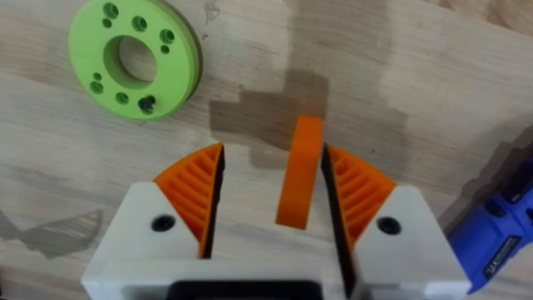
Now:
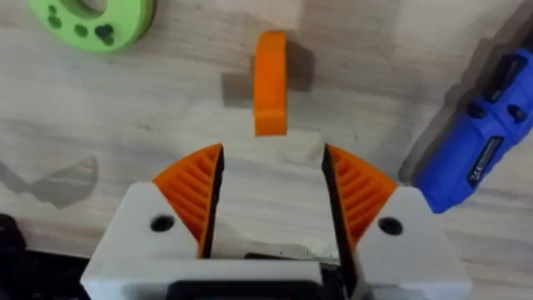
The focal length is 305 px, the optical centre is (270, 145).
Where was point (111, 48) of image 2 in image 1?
[149, 117]
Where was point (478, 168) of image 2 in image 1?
[494, 263]
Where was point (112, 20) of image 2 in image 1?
[156, 92]
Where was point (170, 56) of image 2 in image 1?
[203, 125]
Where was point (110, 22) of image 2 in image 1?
[154, 94]
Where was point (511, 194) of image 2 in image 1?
[514, 281]
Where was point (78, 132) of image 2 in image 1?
[91, 186]
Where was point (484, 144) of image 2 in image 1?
[502, 241]
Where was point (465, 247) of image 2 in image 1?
out of view
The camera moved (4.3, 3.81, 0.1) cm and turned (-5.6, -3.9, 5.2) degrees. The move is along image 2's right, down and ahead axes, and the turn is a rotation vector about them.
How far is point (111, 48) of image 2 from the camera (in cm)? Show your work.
Match in image 1: (149, 117)
Lens distortion: small
Corrected for the turn = (149, 117) rotated by (5.6, 3.9, -5.2) degrees = (168, 98)
Disparity in x = 168 - 111 = 57 px
Pixels from centre = 168 - 270 = -102 px
Depth = (focal length × move right - pixels from centre × move ahead) / disparity = (305 × 4.3 - (-102) × 0.1) / 57 = (1311.5 - (-10.2)) / 57 = 1321.7 / 57 = 23.2 cm
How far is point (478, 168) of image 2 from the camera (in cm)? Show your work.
Match in image 1: (494, 263)
Lens distortion: small
Corrected for the turn = (494, 263) rotated by (5.6, 3.9, -5.2) degrees = (529, 213)
Disparity in x = 529 - 478 = 51 px
Pixels from centre = 529 - 270 = 259 px
Depth = (focal length × move right - pixels from centre × move ahead) / disparity = (305 × 4.3 - 259 × 0.1) / 51 = (1311.5 - 25.9) / 51 = 1285.6 / 51 = 25.2 cm
